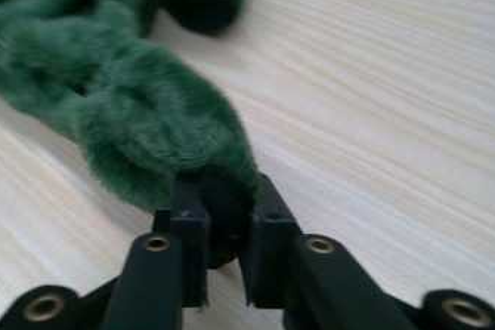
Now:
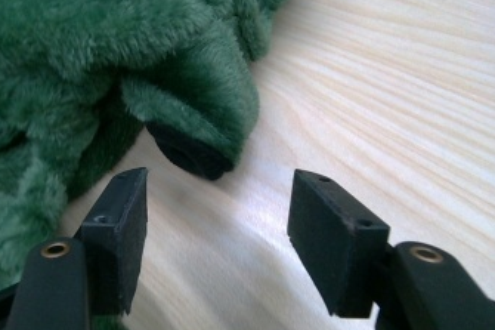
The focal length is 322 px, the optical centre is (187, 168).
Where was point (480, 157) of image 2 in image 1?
[390, 55]
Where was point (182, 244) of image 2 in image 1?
hidden
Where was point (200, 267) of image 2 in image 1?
hidden
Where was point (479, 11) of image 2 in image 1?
out of view
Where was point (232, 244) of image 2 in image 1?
hidden
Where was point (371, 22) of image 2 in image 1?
out of view
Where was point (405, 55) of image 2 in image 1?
out of view
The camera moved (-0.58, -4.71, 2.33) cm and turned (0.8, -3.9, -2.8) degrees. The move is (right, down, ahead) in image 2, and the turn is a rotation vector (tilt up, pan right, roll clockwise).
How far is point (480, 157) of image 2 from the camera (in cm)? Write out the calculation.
In image 1: (390, 55)
Lens distortion: small
Without the rotation = (390, 55) rotated by (-0.8, 3.9, 2.8) degrees = (427, 66)
Parallax in y = 66 - 157 = -91 px
Pixels from centre = 66 - 168 = -102 px
Depth = (focal length × move down - pixels from centre × move ahead) / parallax = (322 × (-4.71) - (-102) × 2.33) / (-91) = (-1516.62 - (-237.66)) / (-91) = -1278.96 / (-91) = 14.1 cm
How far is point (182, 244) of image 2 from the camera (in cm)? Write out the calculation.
In image 1: hidden, so can't triangulate
Depth ≈ 12.9 cm
